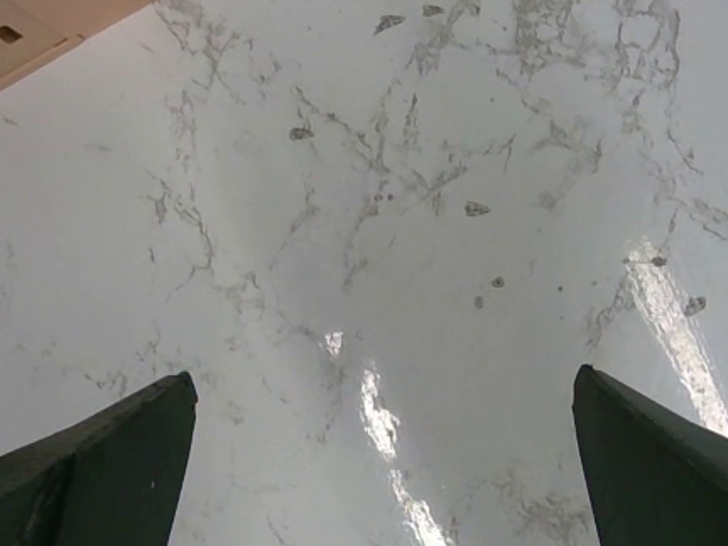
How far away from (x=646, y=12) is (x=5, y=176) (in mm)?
300

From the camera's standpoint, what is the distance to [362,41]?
0.986 ft

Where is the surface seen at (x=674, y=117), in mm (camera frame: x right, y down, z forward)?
(135, -68, 285)

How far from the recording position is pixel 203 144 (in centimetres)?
30.7

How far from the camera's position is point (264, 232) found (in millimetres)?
303

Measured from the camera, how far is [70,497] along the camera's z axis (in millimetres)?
91

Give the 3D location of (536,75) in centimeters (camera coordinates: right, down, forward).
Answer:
(7.6, -8.7, 29.2)

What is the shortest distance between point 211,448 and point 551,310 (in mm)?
166

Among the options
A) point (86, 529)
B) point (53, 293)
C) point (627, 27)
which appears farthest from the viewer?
point (53, 293)

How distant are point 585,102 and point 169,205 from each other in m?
0.192

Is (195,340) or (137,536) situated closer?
(137,536)

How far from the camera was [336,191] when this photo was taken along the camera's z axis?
0.300 meters

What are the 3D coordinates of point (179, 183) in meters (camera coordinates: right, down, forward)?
(-0.084, -0.041, 0.307)

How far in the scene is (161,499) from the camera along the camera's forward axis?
0.126 meters

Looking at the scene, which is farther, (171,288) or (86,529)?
(171,288)

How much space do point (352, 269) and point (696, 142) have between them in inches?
6.31

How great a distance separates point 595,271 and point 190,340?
0.185 meters

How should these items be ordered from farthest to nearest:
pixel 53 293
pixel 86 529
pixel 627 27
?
pixel 53 293
pixel 627 27
pixel 86 529

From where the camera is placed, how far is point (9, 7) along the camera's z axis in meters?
0.269

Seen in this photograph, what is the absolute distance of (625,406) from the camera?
11.4cm

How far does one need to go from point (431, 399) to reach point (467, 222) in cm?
8.0

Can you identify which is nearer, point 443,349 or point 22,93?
point 443,349

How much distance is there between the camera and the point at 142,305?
30.8 cm
